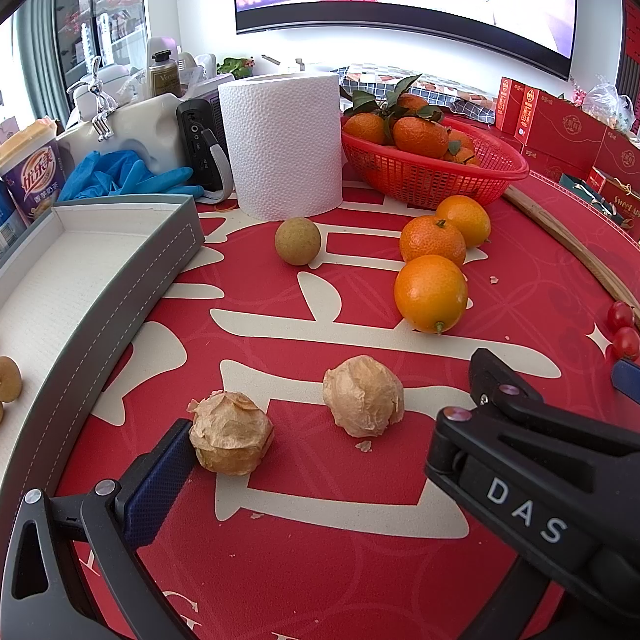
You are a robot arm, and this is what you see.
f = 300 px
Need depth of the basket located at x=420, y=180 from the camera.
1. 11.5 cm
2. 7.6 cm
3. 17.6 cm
3. 17.6 cm
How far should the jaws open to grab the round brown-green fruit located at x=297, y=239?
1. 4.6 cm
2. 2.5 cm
2. 2.5 cm
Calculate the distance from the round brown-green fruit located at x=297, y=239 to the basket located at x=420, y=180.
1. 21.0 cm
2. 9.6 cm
2. 9.6 cm
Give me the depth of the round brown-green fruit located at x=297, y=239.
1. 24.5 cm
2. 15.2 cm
2. 15.2 cm
